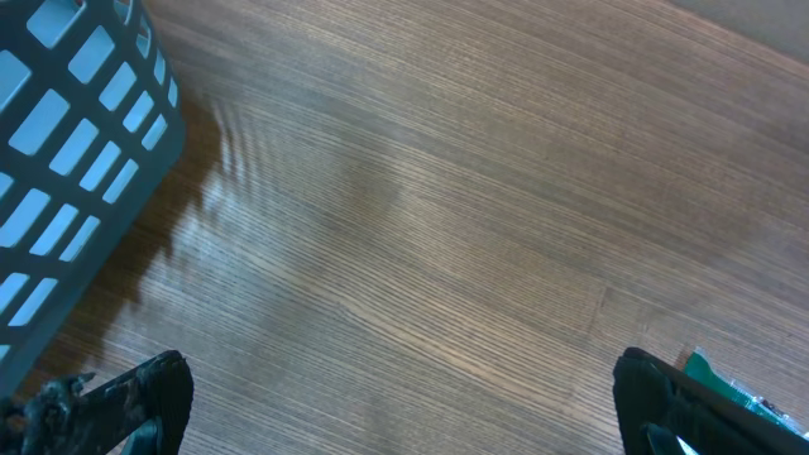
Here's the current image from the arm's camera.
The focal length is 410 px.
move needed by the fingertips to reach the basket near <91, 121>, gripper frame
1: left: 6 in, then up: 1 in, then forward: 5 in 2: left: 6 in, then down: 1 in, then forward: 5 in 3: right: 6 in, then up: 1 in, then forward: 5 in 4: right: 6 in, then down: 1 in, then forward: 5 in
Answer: 1
